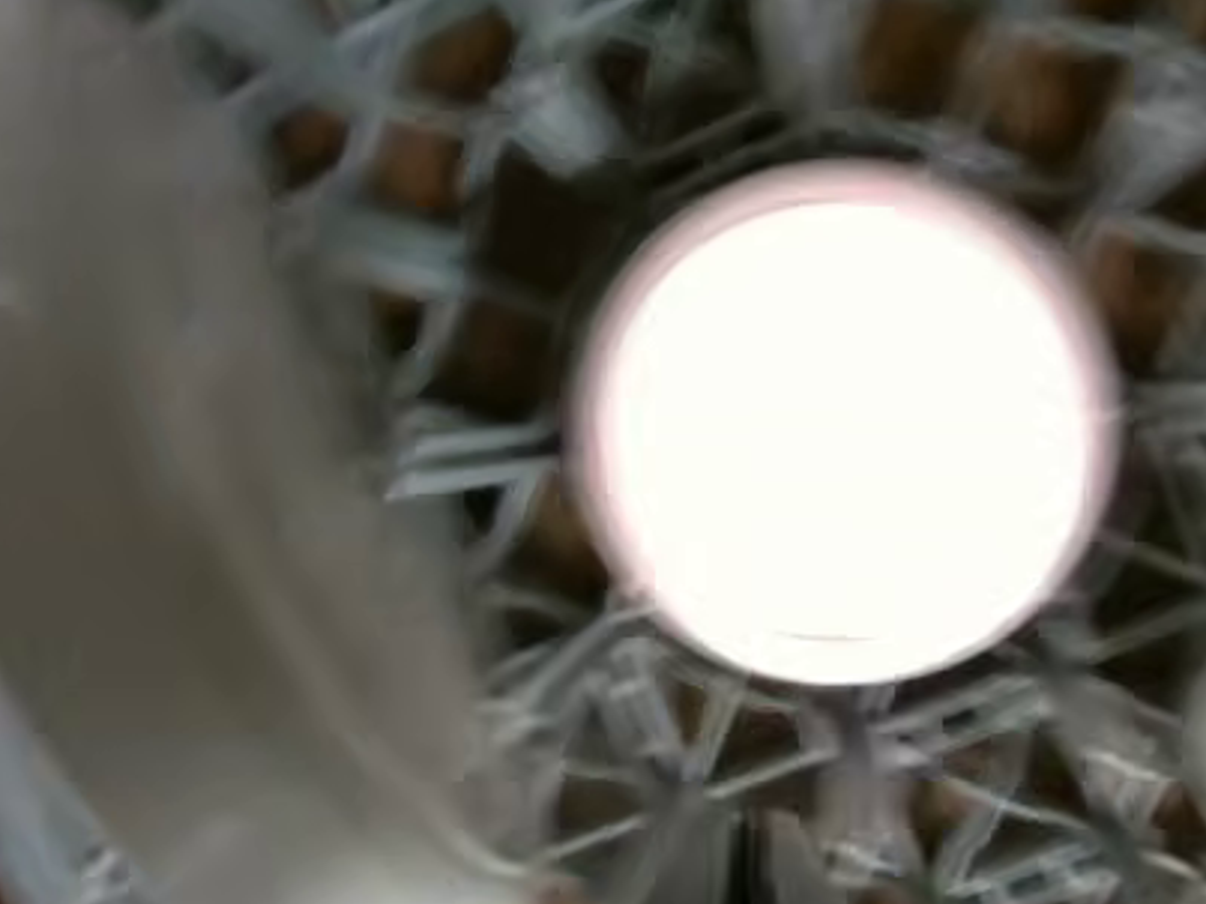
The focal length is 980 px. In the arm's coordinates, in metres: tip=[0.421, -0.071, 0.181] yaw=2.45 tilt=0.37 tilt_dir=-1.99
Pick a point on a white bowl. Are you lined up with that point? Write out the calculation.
White bowl: at (842, 417)
Spot straight below the gripper: (798, 636)
Error right in the picture ≈ 0.009 m
Error up in the picture ≈ 0.045 m
Picture right, in the arm's axes = (cos(yaw), sin(yaw)) = (cos(2.45), sin(2.45)) = (-0.770, 0.638)
Picture up, in the arm's axes = (-sin(yaw), cos(yaw)) = (-0.638, -0.770)
Move = error right · picture right + error up · picture up = 0.009 · (-0.770, 0.638) + 0.045 · (-0.638, -0.770) = (-0.036, -0.029) m
Target = tip + move = (0.421, -0.071) + (-0.036, -0.029) = (0.385, -0.100) m
Length of the move = √((-0.036)² + (-0.029)²) = 0.046 m
Lined up (within 0.02 m)? 0.046 ≥ 0.02, so no
